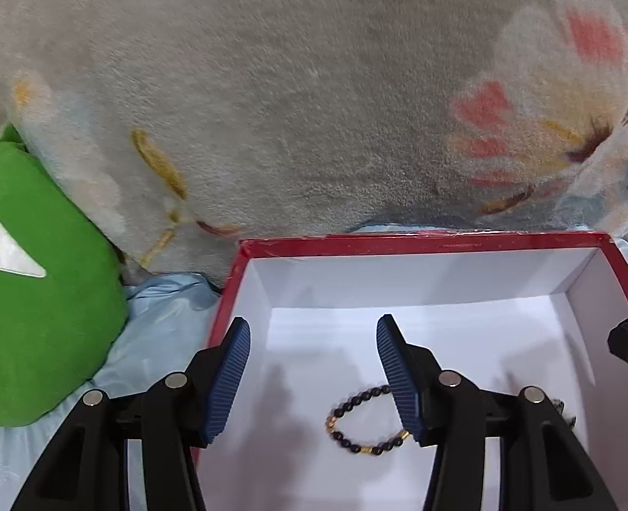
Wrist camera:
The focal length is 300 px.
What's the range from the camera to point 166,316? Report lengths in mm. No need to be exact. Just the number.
278
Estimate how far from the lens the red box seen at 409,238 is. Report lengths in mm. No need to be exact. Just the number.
202
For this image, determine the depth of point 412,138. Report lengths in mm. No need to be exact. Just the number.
192
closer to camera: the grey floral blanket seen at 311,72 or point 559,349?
grey floral blanket seen at 311,72
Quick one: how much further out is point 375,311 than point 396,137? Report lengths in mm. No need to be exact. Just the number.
71
